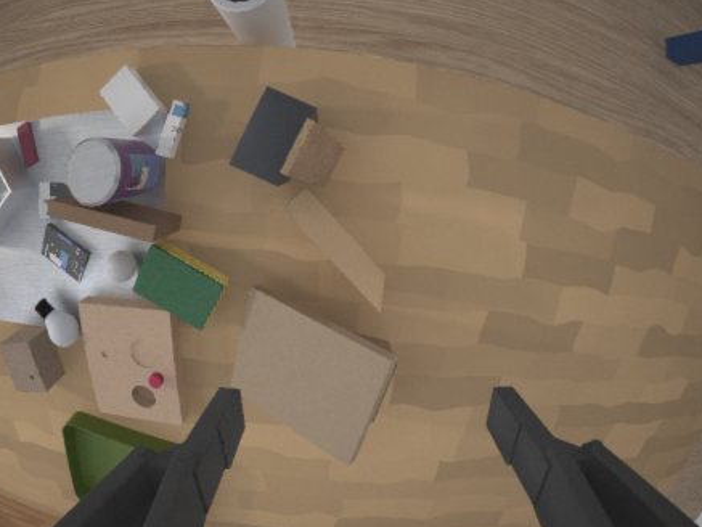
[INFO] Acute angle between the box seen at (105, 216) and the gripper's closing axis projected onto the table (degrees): 17°
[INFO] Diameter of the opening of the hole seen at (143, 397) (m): 0.040 m
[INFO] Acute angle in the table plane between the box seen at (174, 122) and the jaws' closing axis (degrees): 69°
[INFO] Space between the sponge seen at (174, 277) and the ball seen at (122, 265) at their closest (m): 0.011 m
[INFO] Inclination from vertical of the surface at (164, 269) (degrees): 90°
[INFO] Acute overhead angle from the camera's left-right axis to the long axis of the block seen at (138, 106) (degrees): 53°
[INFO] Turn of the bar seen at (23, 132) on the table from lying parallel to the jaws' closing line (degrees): 75°
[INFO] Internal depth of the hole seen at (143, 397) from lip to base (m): 0.022 m
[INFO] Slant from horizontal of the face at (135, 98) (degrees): 0°
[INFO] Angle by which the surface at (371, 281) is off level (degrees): 75°
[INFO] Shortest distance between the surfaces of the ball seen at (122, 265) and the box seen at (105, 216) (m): 0.040 m
